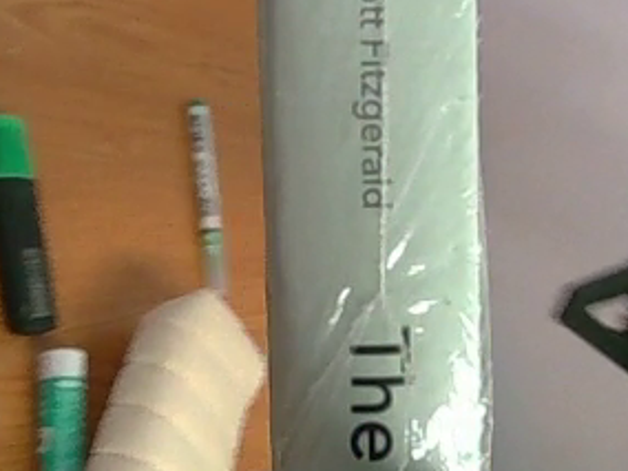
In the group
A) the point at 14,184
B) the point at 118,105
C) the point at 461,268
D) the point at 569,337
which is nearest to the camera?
the point at 461,268

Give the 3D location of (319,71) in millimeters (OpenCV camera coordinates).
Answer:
(1, -16, 85)

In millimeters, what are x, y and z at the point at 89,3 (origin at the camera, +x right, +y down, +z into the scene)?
(-134, -140, 527)

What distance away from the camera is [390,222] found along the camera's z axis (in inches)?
3.28

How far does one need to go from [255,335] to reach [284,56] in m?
0.471

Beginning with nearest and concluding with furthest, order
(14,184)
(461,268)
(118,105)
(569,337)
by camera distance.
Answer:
(461,268)
(14,184)
(118,105)
(569,337)

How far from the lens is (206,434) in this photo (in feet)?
1.367

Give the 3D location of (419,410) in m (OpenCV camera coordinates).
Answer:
(0.010, 0.017, 0.083)

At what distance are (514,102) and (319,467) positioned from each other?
72.4 cm

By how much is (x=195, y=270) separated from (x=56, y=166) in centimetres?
10.6

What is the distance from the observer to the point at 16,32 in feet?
1.546

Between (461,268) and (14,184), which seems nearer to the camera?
(461,268)

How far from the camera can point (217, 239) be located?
53.8cm

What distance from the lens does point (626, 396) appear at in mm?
713

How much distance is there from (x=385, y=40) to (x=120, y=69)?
469 mm

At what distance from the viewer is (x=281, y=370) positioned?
8.5 cm

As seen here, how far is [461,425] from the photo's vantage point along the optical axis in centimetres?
8.3

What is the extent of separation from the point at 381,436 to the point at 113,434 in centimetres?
32.4

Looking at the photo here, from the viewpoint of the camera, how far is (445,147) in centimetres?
8.4

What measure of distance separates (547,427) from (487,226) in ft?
0.609

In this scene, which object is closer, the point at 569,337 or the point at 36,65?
the point at 36,65

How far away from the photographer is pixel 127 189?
1.639ft

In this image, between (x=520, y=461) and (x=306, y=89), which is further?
(x=520, y=461)
